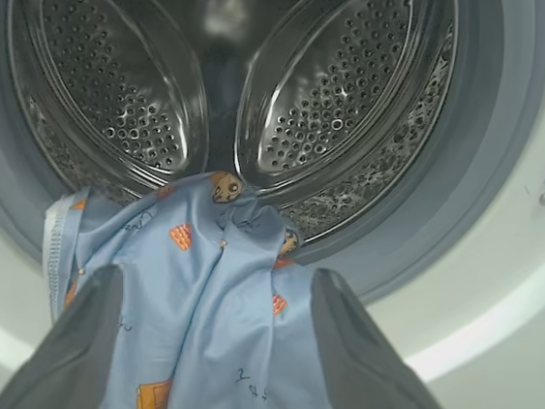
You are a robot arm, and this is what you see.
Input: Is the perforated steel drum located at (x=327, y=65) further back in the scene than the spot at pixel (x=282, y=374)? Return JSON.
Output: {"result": true}
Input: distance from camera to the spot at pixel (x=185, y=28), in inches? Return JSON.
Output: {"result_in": 22.5}
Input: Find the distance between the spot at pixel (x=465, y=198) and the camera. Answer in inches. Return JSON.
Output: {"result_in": 12.1}
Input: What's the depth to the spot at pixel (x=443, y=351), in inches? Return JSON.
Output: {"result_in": 14.7}
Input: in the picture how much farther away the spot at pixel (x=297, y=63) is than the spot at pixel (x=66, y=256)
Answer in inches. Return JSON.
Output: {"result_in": 12.0}
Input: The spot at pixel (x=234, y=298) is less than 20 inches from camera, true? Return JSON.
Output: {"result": true}
